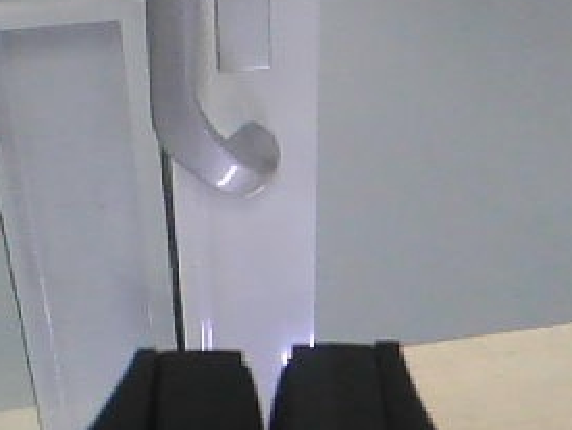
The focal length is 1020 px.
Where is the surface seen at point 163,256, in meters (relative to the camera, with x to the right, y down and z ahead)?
(-0.069, 0.023, 0.571)

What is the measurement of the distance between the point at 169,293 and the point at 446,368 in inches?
35.05

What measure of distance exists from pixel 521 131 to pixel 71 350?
1527mm

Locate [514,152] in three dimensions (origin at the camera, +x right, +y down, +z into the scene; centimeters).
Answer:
(42.5, -11.7, 192.2)

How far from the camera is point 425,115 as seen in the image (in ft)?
6.654

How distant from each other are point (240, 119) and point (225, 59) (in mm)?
36

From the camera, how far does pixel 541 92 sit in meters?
2.108

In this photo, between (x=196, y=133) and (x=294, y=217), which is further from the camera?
(x=294, y=217)

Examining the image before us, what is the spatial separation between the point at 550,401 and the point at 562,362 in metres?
0.080

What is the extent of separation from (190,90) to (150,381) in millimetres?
356

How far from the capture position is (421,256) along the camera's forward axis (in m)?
1.667

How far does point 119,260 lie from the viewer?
55.8cm

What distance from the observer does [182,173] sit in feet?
1.766

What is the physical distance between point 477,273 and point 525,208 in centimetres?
20.9

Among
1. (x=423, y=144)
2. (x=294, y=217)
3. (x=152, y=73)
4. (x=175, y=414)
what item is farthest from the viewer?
(x=423, y=144)

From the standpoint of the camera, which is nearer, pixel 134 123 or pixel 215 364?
pixel 215 364

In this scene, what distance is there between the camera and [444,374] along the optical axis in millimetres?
1410

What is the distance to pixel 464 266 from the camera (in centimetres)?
164.7

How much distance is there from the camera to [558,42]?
2284 millimetres

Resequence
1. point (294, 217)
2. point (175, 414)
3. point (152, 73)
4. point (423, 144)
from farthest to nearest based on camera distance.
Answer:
point (423, 144)
point (294, 217)
point (152, 73)
point (175, 414)

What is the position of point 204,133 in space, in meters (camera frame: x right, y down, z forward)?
(-0.038, -0.037, 0.467)

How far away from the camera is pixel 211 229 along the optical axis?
56.0 centimetres
